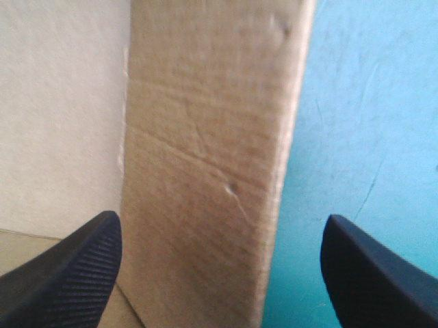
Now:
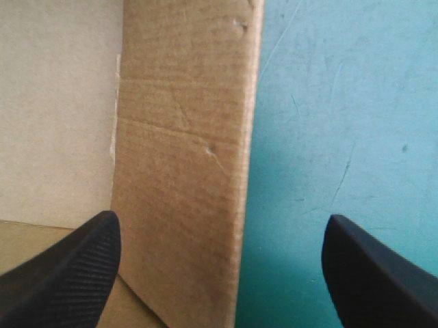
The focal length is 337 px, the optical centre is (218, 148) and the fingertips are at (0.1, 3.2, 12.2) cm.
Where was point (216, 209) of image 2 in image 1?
[236, 261]
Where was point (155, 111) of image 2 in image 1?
[167, 125]
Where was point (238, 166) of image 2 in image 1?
[265, 217]
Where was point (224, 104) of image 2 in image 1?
[250, 136]
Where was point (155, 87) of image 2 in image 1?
[166, 96]
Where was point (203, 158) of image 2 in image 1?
[222, 197]
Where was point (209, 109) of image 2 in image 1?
[232, 138]
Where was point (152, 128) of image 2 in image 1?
[163, 146]
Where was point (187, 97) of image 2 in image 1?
[204, 116]
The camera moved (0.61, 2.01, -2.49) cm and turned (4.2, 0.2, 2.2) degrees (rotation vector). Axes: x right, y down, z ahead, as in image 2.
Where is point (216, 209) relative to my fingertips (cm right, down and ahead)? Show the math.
Match in image 1: (236, 261)
Lens distortion: small
Corrected for the turn = (236, 261) rotated by (-4.2, -0.2, -2.2) degrees = (240, 288)
Parallax in y = 288 − 209 = 79 px
Pixels from centre = 288 − 148 = 140 px
Depth = (focal length × move down − pixels from centre × move ahead) ÷ parallax = (337 × 2.01 − 140 × (-2.49)) ÷ 79 = (677.37 − (-348.6)) ÷ 79 = 1025.97 ÷ 79 = 13.0 cm
Right of the camera = (x − centre x) × depth ÷ focal length = (216 − 218) × 13.0 ÷ 337 = -0.1 cm
Down from the camera = (y − centre y) × depth ÷ focal length = (209 − 148) × 13.0 ÷ 337 = 2.4 cm
From the fingertips = (right, down, depth) − fingertips = (-0.1, 2.4, 13.0) − (0.1, 3.2, 12.2) = (-0.2, -0.8, 0.8) cm
Would closing now pinch that exact spot? maybe
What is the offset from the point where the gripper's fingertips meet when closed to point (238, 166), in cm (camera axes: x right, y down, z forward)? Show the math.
Match in image 1: (265, 217)
Lens distortion: small
Corrected for the turn = (265, 217) rotated by (-4.2, -0.2, -2.2) degrees = (268, 241)
Parallax in y = 241 − 166 = 75 px
Pixels from centre = 241 − 148 = 93 px
Depth = (focal length × move down − pixels from centre × move ahead) ÷ parallax = (337 × 2.01 − 93 × (-2.49)) ÷ 75 = (677.37 − (-231.57)) ÷ 75 = 908.94 ÷ 75 = 12.1 cm
Right of the camera = (x − centre x) × depth ÷ focal length = (238 − 218) × 12.1 ÷ 337 = 0.7 cm
Down from the camera = (y − centre y) × depth ÷ focal length = (166 − 148) × 12.1 ÷ 337 = 0.6 cm
From the fingertips = (right, down, depth) − fingertips = (0.7, 0.6, 12.1) − (0.1, 3.2, 12.2) = (0.6, -2.6, -0.1) cm
Would closing now pinch that exact spot? no
